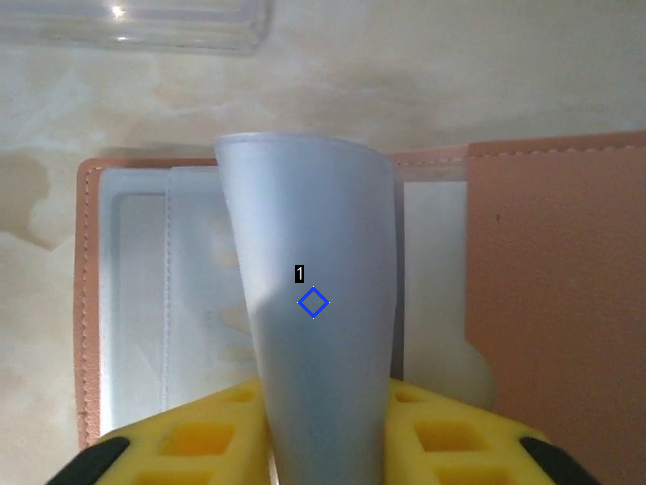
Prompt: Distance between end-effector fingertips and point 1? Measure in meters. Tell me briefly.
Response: About 0.035 m straight-line.

